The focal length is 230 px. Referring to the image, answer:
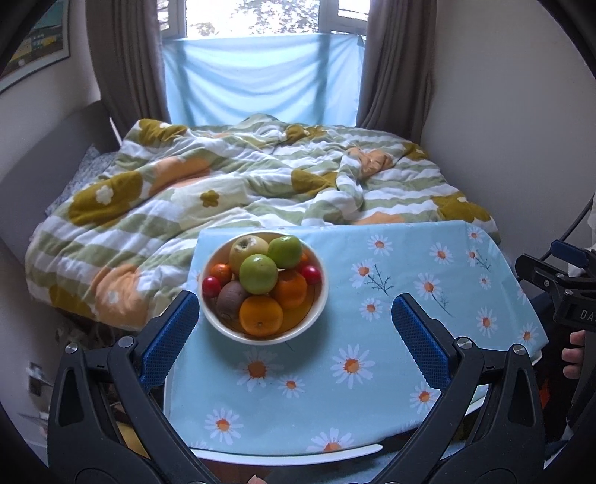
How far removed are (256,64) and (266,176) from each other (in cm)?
92.1

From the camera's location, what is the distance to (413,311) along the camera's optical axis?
0.089 metres

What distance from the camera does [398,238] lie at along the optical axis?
448 millimetres

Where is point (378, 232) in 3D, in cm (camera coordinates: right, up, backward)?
(17.1, -0.9, -45.9)

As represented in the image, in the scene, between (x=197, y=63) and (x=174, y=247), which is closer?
(x=174, y=247)

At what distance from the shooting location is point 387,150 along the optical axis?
1.023 m

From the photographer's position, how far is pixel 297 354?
29.0cm

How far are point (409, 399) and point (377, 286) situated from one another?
20.3 cm

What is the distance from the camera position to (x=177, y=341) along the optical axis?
0.083 m

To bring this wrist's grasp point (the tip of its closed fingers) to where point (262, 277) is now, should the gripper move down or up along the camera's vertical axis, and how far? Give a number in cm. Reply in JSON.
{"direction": "down", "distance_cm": 2.8}

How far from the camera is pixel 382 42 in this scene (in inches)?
37.14

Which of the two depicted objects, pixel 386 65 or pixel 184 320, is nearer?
pixel 184 320

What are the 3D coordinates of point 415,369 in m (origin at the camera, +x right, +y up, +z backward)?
(0.180, -0.214, -0.264)

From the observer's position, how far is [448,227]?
47.6 centimetres

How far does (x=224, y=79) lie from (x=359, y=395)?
1625 millimetres

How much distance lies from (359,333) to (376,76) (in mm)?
1439

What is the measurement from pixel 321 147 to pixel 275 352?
0.969 metres

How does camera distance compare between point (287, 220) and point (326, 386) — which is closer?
point (326, 386)

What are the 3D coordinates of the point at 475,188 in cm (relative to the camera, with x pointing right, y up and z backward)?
(89.8, 19.7, -88.5)

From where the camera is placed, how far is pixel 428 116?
3.866 ft

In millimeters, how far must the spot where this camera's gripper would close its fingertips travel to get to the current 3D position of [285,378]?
218

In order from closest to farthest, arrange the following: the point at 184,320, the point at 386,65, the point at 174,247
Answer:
the point at 184,320 → the point at 174,247 → the point at 386,65

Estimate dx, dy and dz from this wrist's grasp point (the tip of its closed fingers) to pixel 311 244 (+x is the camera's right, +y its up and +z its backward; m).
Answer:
(0.028, 0.004, -0.302)

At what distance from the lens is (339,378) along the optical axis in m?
0.264

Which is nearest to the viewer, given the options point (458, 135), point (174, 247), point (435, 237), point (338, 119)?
point (435, 237)

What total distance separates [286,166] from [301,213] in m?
0.224

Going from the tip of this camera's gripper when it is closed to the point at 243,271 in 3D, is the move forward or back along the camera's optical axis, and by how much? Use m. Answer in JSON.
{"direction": "forward", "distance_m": 0.156}
